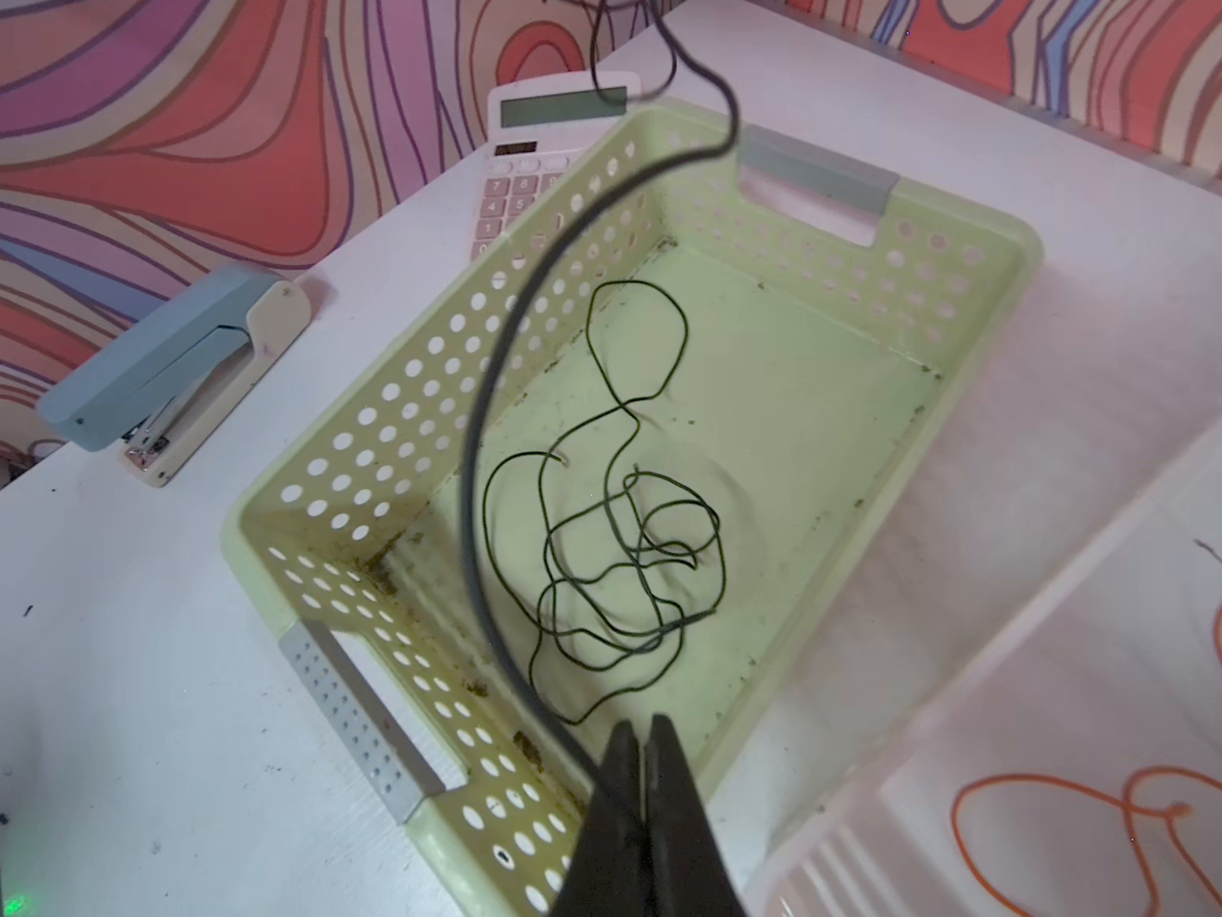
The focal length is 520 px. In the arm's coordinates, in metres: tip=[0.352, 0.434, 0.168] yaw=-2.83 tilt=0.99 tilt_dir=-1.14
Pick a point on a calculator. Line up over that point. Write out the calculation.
Calculator: pixel (552, 114)
Spot straight below the gripper: (687, 754)
Error right in the picture ~ -0.075 m
Error up in the picture ~ 0.384 m
Picture right, in the arm's axes = (cos(yaw), sin(yaw)) = (cos(-2.83), sin(-2.83)) = (-0.952, -0.307)
Picture up, in the arm's axes = (-sin(yaw), cos(yaw)) = (0.307, -0.952)
Move = error right * picture right + error up * picture up = -0.075 * (-0.952, -0.307) + 0.384 * (0.307, -0.952) = (0.189, -0.343) m
Goal = tip + move = (0.352, 0.434) + (0.189, -0.343) = (0.541, 0.091) m
Distance to move = sqrt(0.189**2 + (-0.343)**2) = 0.392 m
Lined up already (within 0.02 m)? 0.392 >= 0.02, so no
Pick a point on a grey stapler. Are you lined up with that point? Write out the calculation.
Grey stapler: pixel (162, 384)
Spot straight below the gripper: (687, 754)
Error right in the picture ~ -0.309 m
Error up in the picture ~ 0.188 m
Picture right, in the arm's axes = (cos(yaw), sin(yaw)) = (cos(-2.83), sin(-2.83)) = (-0.952, -0.307)
Picture up, in the arm's axes = (-sin(yaw), cos(yaw)) = (0.307, -0.952)
Move = error right * picture right + error up * picture up = -0.309 * (-0.952, -0.307) + 0.188 * (0.307, -0.952) = (0.352, -0.084) m
Goal = tip + move = (0.352, 0.434) + (0.352, -0.084) = (0.704, 0.350) m
Distance to move = sqrt(0.352**2 + (-0.084)**2) = 0.362 m
Lined up (within 0.02 m)? 0.362 >= 0.02, so no
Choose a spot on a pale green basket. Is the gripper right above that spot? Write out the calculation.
Pale green basket: pixel (839, 336)
Spot straight below the gripper: (687, 754)
Error right in the picture ~ 0.096 m
Error up in the picture ~ 0.194 m
Picture right, in the arm's axes = (cos(yaw), sin(yaw)) = (cos(-2.83), sin(-2.83)) = (-0.952, -0.307)
Picture up, in the arm's axes = (-sin(yaw), cos(yaw)) = (0.307, -0.952)
Move = error right * picture right + error up * picture up = 0.096 * (-0.952, -0.307) + 0.194 * (0.307, -0.952) = (-0.032, -0.214) m
Goal = tip + move = (0.352, 0.434) + (-0.032, -0.214) = (0.320, 0.220) m
Distance to move = sqrt((-0.032)**2 + (-0.214)**2) = 0.216 m
Lined up (within 0.02 m)? 0.216 >= 0.02, so no
